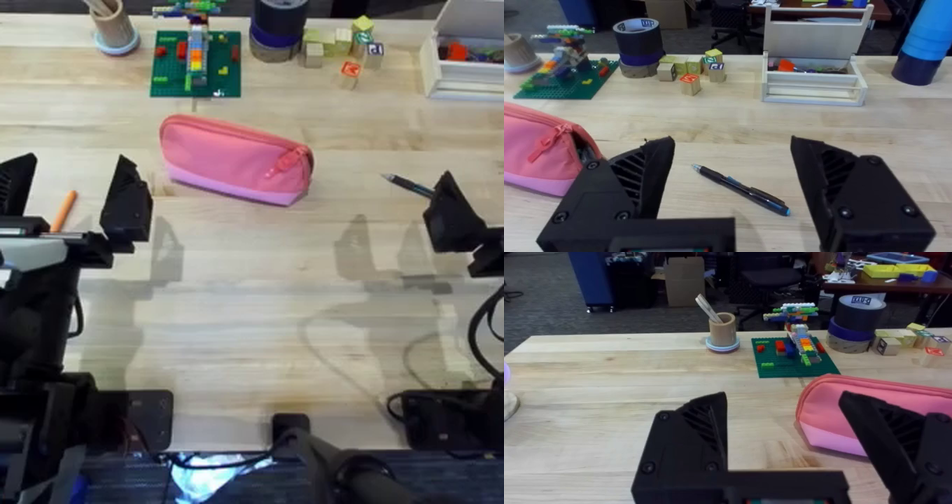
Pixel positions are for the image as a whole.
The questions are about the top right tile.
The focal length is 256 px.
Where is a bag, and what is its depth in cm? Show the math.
Location: (543, 150)
Opposite edges: (536, 189), (556, 118)
Size in pixels = sqrt((556 - 536)^2 + (189 - 118)^2) = 74 px
Real size ≈ 9.5 cm
Depth = focal length * real size / size in pixels = 256 * 9.5 / 74 = 32.9 cm
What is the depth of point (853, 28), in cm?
46.5
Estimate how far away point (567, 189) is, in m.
0.324
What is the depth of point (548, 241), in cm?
9.6
